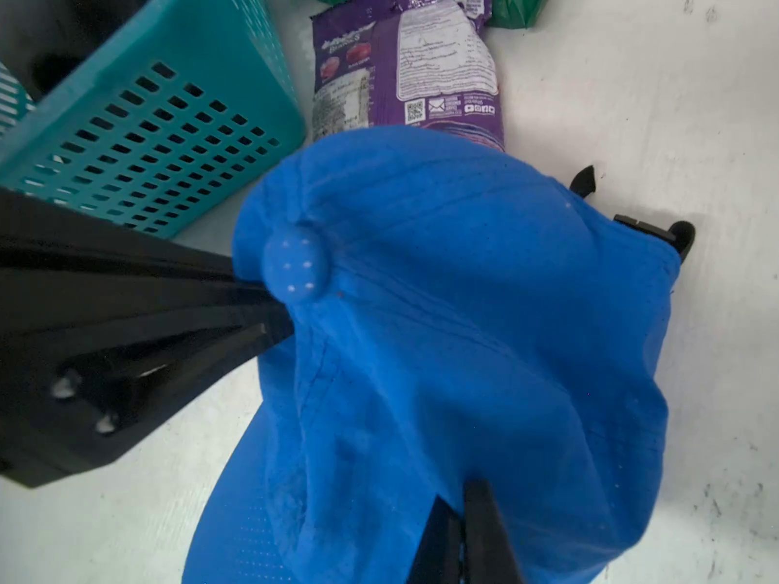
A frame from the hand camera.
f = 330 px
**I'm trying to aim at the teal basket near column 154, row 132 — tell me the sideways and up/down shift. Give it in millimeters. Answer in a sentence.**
Correction is 149 millimetres left and 87 millimetres up.

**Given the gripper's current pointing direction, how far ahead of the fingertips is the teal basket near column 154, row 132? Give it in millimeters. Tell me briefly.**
124 millimetres ahead.

